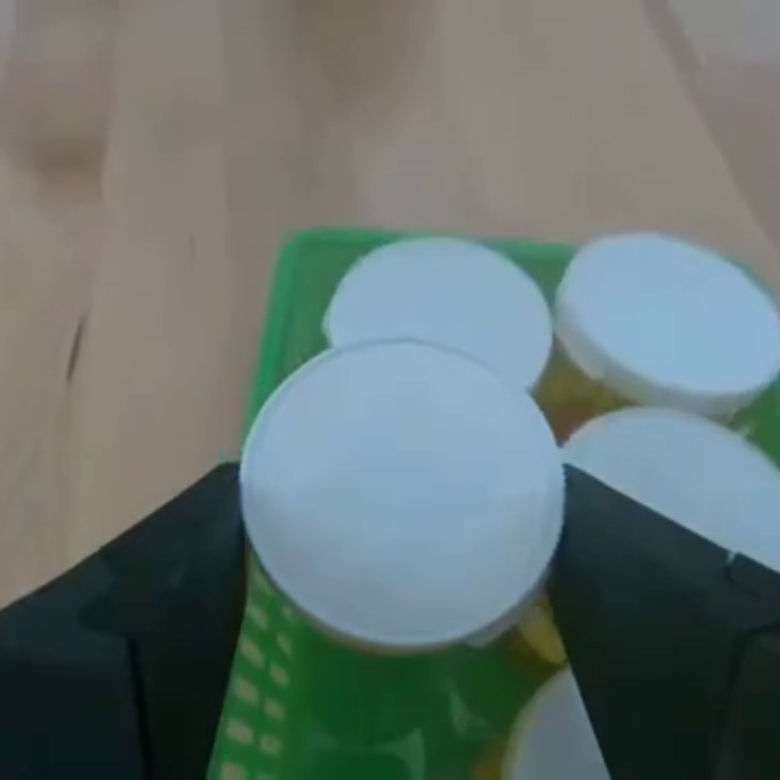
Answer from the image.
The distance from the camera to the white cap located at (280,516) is four inches.
